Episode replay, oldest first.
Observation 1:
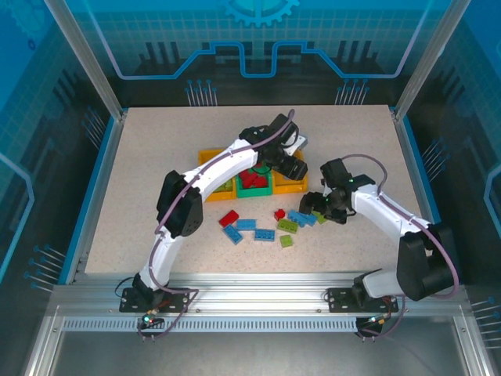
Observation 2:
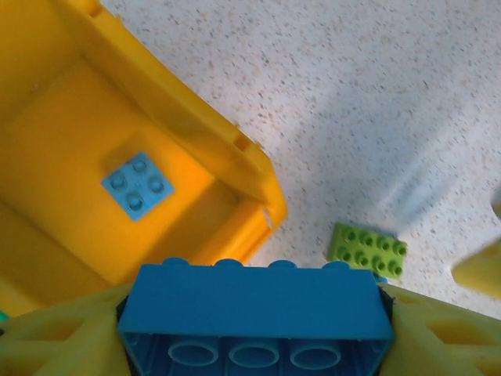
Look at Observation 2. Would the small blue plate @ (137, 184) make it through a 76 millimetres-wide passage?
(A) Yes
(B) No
(A)

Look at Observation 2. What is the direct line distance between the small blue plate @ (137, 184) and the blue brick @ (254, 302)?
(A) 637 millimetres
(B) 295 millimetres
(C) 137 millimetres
(C)

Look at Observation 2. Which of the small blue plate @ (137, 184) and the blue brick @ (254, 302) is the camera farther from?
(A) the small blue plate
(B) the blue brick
(A)

